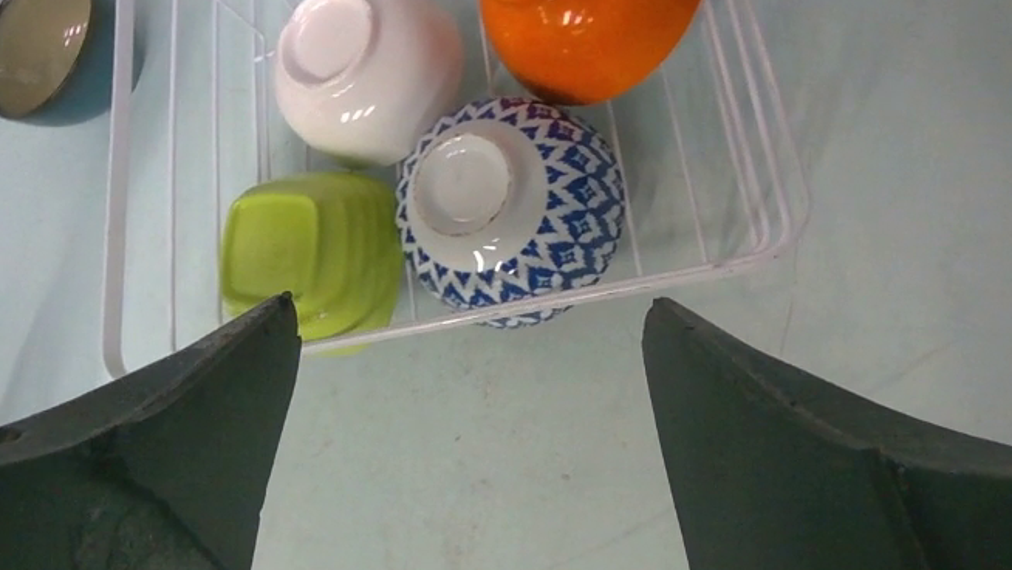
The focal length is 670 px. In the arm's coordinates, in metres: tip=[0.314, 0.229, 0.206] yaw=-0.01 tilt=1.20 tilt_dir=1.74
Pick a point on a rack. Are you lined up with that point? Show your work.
Rack: pixel (760, 174)
Where the gripper would land if it went straight down: (644, 368)
Gap right in the picture ≈ 0.062 m
Gap up in the picture ≈ 0.090 m
Picture right, in the arm's axes = (cos(yaw), sin(yaw)) = (cos(-0.01), sin(-0.01)) = (1.000, -0.010)
Picture up, in the arm's axes = (-sin(yaw), cos(yaw)) = (0.010, 1.000)
Move = gap right · picture right + gap up · picture up = 0.062 · (1.000, -0.010) + 0.090 · (0.010, 1.000) = (0.063, 0.089) m
New position = tip + move = (0.314, 0.229) + (0.063, 0.089) = (0.377, 0.318) m
Length of the move = √(0.063² + 0.089²) = 0.109 m
Lined up (within 0.02 m)? 0.109 ≥ 0.02, so no
